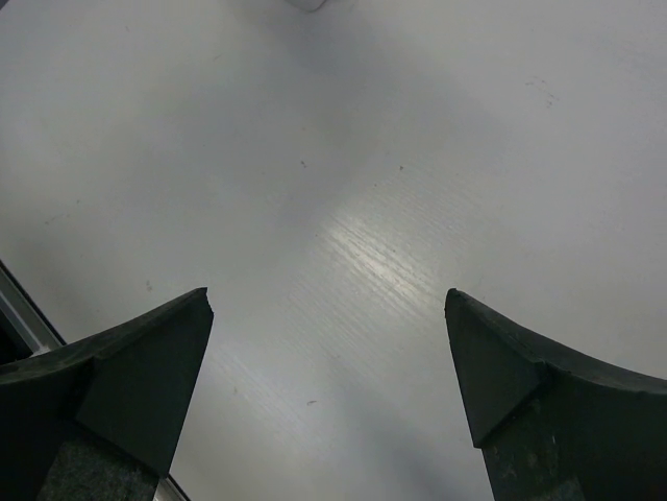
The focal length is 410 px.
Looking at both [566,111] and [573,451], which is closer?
[573,451]

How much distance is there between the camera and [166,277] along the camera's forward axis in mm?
331

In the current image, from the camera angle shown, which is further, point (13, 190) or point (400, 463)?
point (13, 190)

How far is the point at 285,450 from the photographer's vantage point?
278mm

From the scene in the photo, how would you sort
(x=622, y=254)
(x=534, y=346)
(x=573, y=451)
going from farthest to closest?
(x=622, y=254), (x=534, y=346), (x=573, y=451)

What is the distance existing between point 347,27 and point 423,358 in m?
0.275

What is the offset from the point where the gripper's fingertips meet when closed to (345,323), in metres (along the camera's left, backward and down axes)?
(-0.008, -0.139, 0.034)

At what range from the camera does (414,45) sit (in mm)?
326

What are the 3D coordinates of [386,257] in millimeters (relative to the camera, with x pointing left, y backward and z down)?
(-31, -292, 7)

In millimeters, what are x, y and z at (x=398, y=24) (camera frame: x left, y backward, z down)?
(-46, -334, -183)

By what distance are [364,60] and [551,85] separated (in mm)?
144

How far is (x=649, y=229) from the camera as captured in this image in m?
0.255

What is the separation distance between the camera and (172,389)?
0.117 metres

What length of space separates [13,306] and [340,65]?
35.5 centimetres

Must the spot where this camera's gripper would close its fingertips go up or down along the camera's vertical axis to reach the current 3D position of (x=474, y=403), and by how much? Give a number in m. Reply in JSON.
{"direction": "down", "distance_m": 0.025}

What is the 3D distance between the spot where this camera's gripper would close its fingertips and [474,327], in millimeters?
54

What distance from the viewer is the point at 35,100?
41.5 centimetres

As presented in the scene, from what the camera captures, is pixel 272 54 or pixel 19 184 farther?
pixel 19 184

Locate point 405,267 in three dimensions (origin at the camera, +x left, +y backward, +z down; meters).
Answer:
(-0.044, -0.287, 0.014)

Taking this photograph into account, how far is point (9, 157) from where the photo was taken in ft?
1.331

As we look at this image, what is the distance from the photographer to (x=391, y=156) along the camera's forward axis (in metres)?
0.309

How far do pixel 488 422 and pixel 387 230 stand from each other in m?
0.199

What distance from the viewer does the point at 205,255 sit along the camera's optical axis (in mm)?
327

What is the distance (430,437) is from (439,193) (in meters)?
0.164

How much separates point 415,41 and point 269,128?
0.137m

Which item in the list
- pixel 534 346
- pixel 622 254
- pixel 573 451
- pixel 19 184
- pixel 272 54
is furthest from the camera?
pixel 19 184

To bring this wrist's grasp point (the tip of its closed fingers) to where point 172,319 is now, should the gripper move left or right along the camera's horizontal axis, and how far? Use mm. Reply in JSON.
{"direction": "left", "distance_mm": 43}
